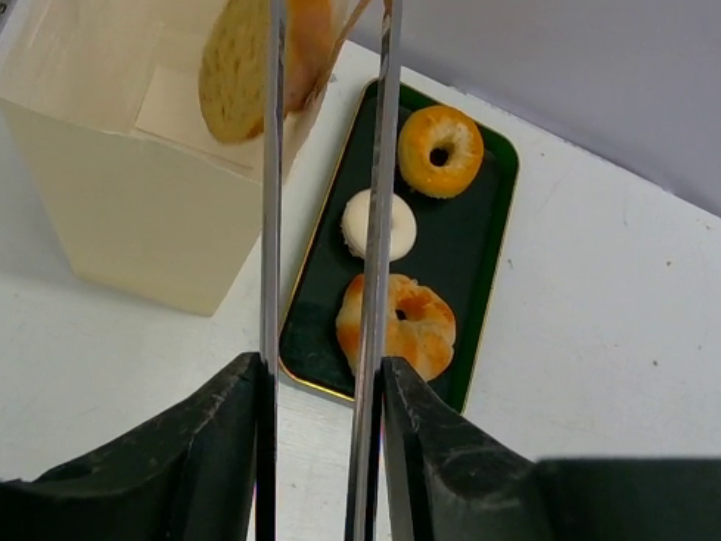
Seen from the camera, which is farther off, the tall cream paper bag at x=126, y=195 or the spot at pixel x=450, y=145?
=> The spot at pixel x=450, y=145.
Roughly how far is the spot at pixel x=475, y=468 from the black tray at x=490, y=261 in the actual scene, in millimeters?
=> 516 millimetres.
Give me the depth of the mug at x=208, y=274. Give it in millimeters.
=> Mug not found.
